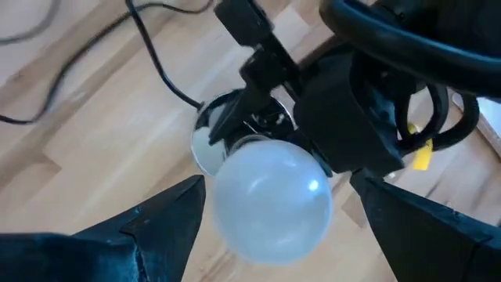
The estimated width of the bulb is 5.3 cm.
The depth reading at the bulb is 10.6 cm.
